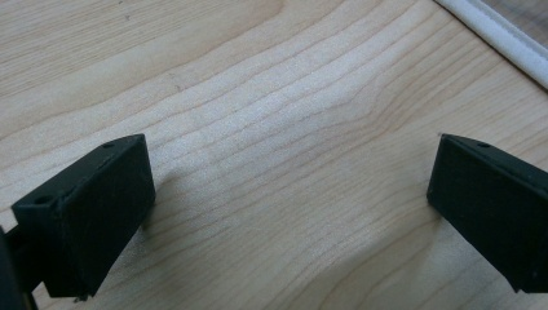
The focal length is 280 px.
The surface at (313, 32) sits 5 in from the camera.
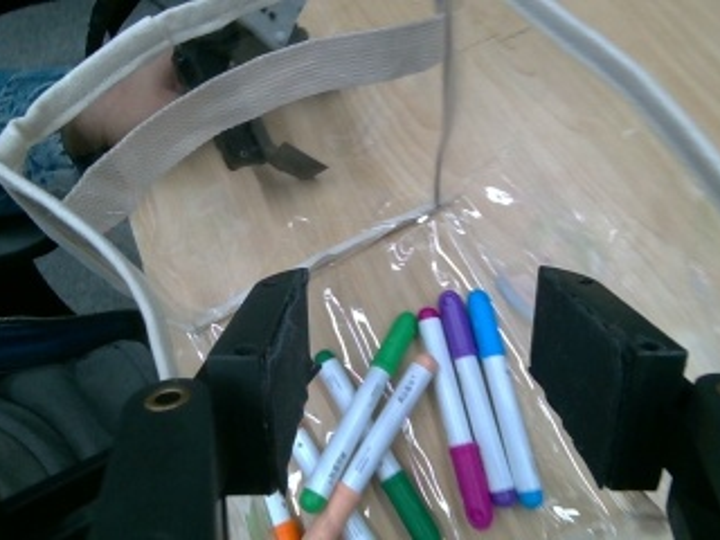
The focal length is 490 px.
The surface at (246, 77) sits 9 in from the camera.
